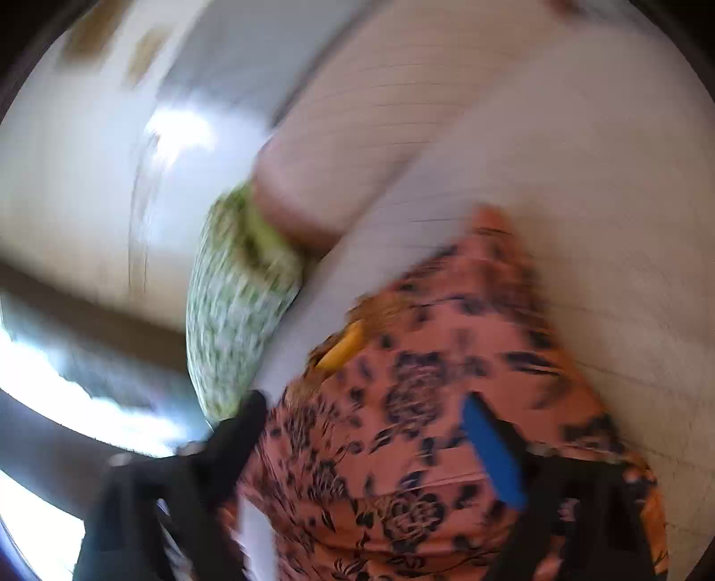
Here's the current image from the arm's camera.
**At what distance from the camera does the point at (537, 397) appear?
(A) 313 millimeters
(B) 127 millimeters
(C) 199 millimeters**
B

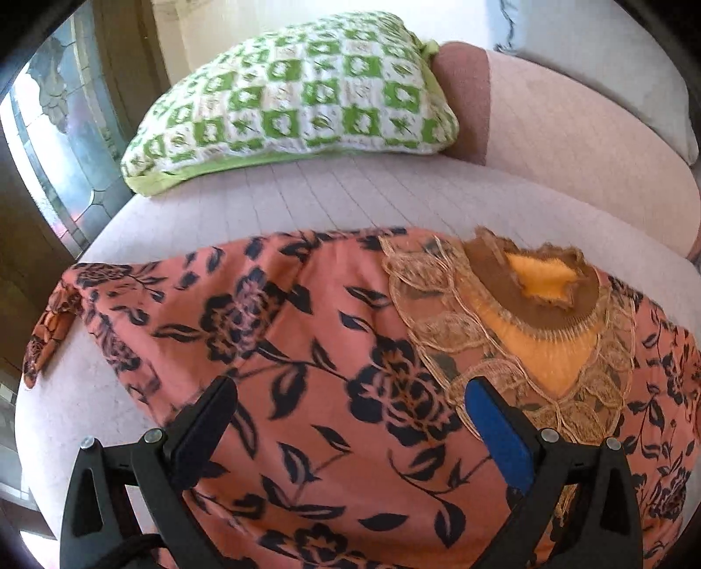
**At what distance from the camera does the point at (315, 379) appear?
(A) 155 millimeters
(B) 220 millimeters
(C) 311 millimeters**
A

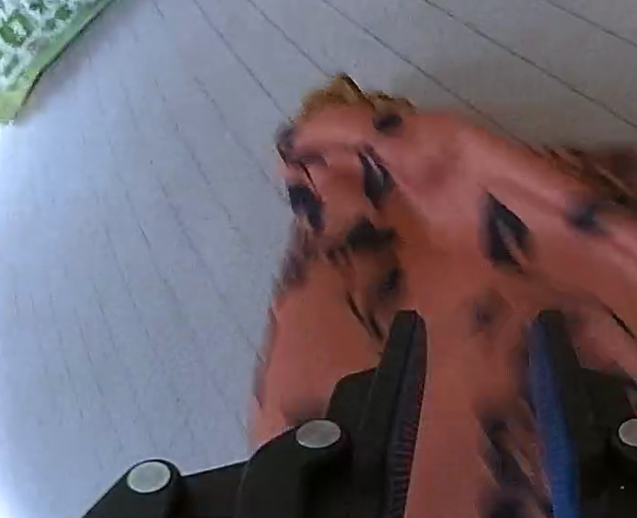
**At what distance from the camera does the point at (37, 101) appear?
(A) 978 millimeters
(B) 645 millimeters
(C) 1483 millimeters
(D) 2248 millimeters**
B

